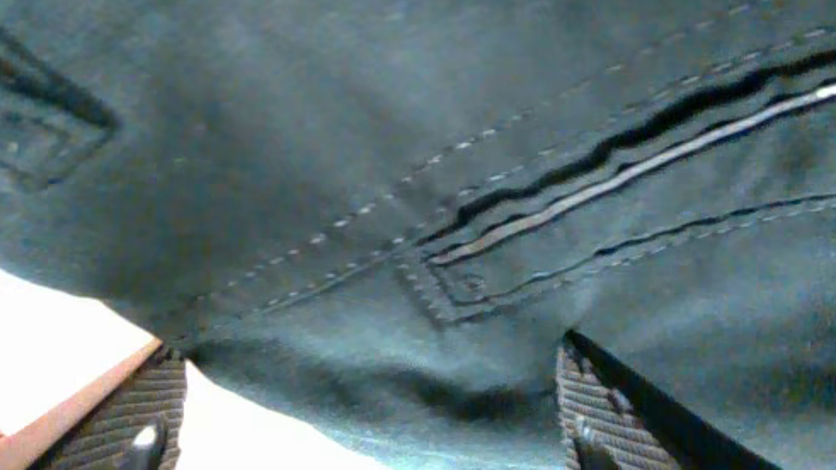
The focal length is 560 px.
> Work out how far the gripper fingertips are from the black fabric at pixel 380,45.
5.6 centimetres
